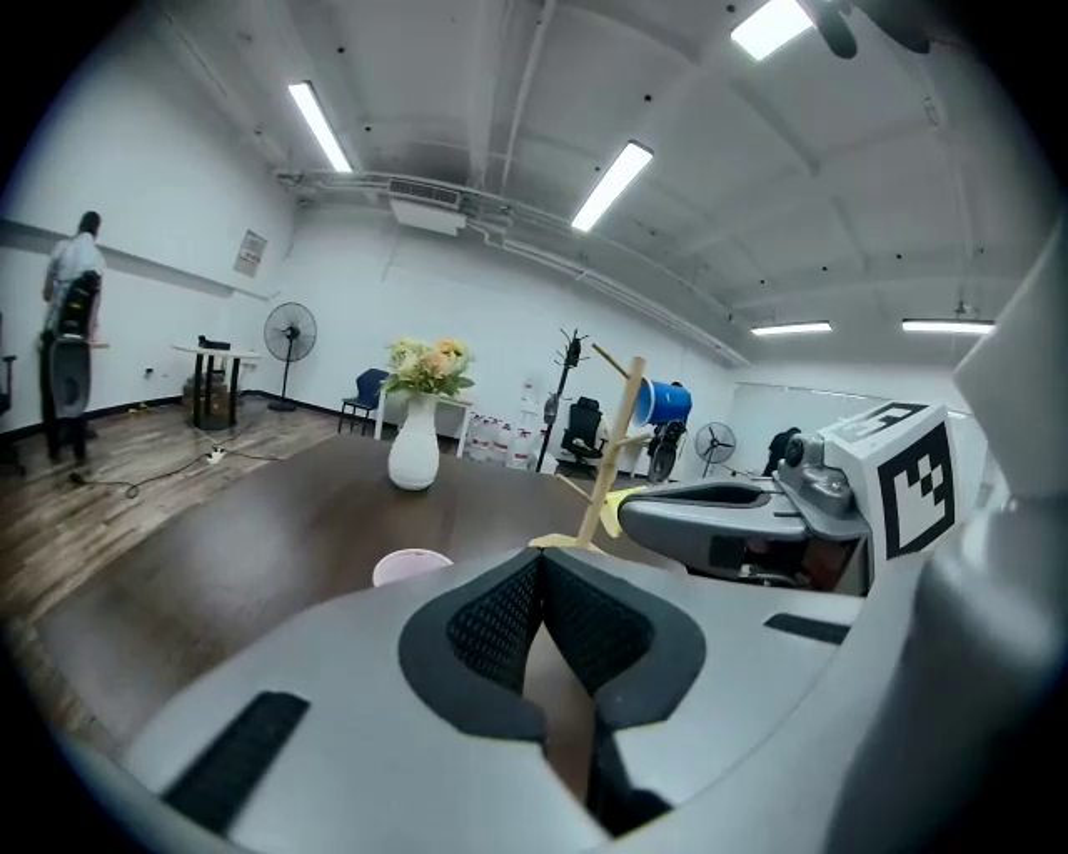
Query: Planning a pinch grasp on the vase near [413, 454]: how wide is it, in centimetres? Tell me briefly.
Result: About 8.2cm.
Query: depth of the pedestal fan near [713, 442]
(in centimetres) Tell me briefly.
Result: It's about 400.1cm away.
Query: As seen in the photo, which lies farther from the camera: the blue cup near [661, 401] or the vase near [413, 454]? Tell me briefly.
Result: The vase is further.
